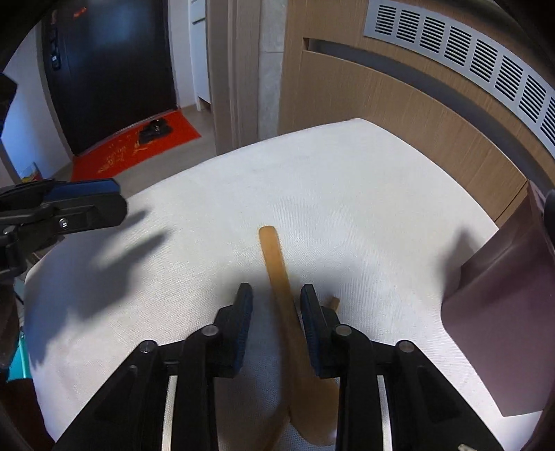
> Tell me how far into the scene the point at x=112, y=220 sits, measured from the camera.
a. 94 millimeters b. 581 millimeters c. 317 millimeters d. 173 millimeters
a
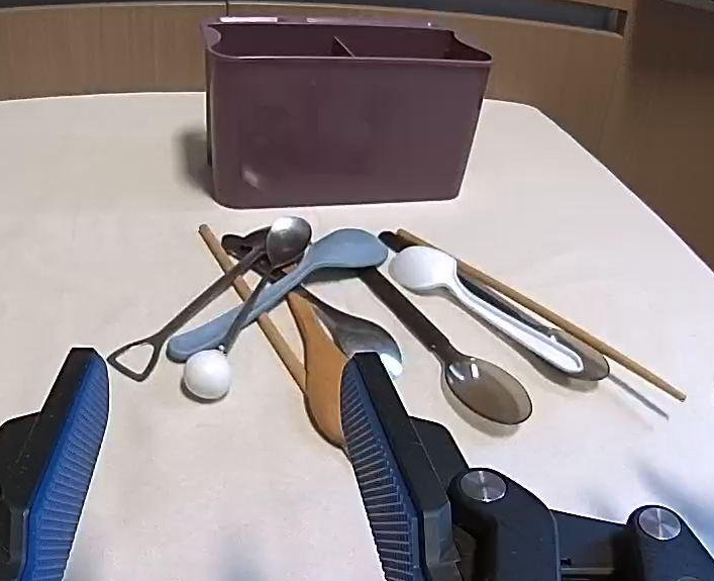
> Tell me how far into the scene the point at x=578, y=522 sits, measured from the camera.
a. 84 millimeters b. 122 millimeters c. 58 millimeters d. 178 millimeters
a
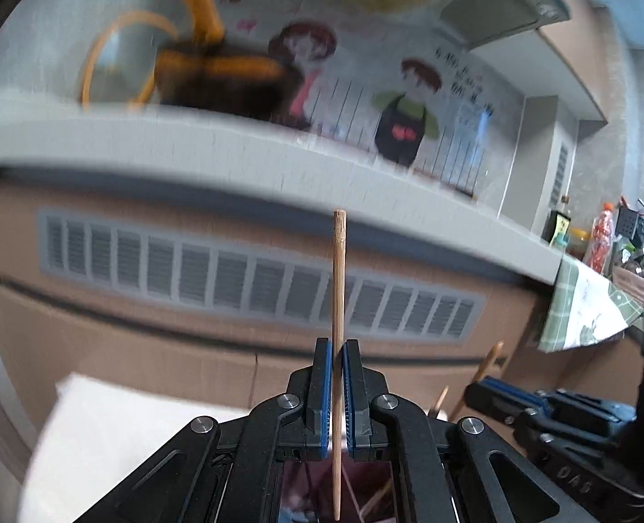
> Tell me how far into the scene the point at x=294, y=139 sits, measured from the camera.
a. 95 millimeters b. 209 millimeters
b
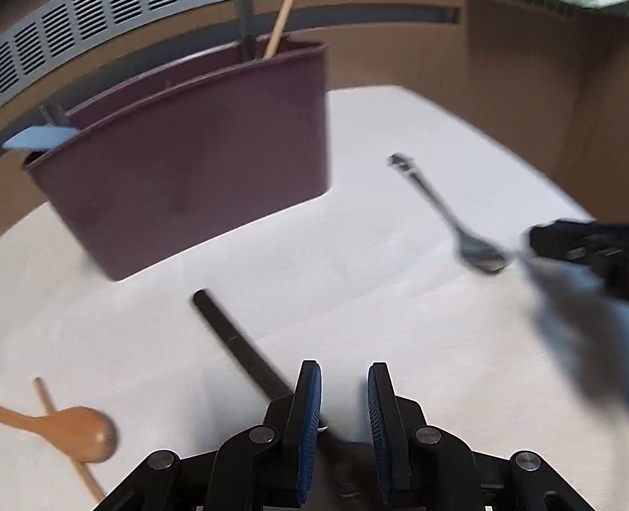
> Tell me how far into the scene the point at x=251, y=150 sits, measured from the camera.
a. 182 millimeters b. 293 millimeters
a
